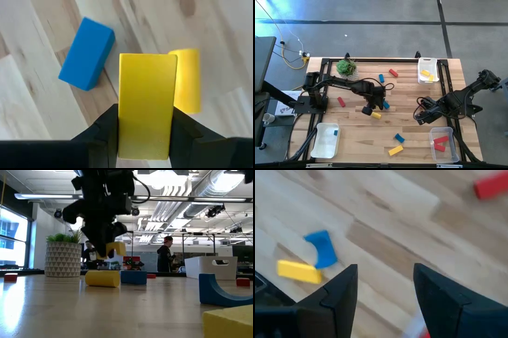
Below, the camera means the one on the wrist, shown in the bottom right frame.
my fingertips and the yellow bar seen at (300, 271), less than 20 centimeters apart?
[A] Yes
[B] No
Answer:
B
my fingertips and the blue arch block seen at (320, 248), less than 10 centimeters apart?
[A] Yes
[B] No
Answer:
B
